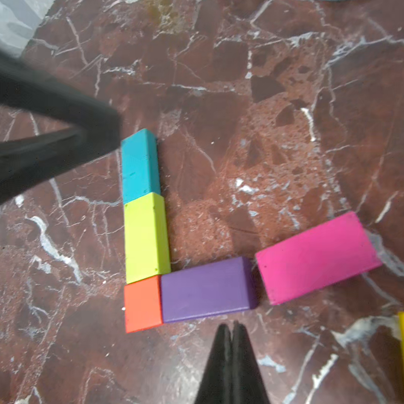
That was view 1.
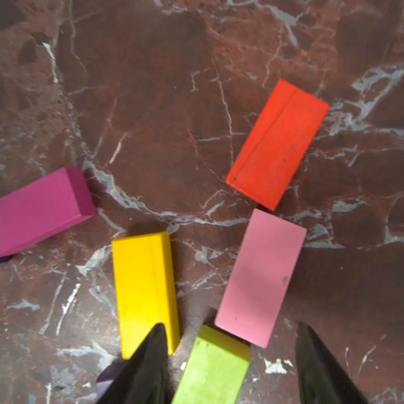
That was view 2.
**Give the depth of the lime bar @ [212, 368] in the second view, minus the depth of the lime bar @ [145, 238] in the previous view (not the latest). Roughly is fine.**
-6 cm

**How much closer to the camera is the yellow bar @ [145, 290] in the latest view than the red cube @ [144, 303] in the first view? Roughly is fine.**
4 cm

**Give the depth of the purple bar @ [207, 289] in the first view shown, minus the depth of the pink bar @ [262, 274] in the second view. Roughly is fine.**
3 cm

